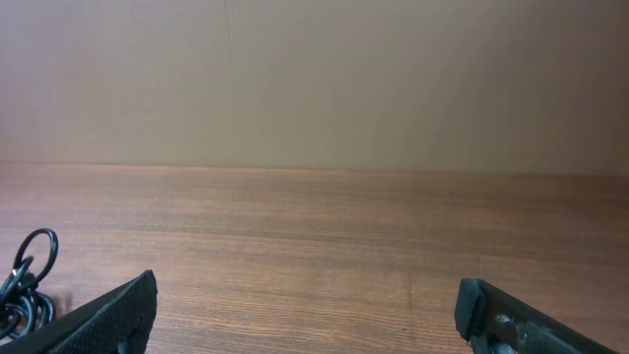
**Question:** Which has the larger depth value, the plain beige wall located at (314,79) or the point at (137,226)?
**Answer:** I think the plain beige wall located at (314,79).

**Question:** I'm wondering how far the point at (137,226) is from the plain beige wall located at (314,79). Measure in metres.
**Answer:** Around 0.374 metres, point to point.

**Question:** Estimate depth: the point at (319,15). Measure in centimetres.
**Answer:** Depth: 52.2 centimetres.

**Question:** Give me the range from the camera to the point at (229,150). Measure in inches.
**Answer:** 25.4 inches, roughly.

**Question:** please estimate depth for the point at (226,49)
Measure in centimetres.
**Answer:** Roughly 56.2 centimetres from the viewpoint.

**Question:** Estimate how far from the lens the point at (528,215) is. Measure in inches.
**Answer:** The point at (528,215) sits about 18.4 inches away.

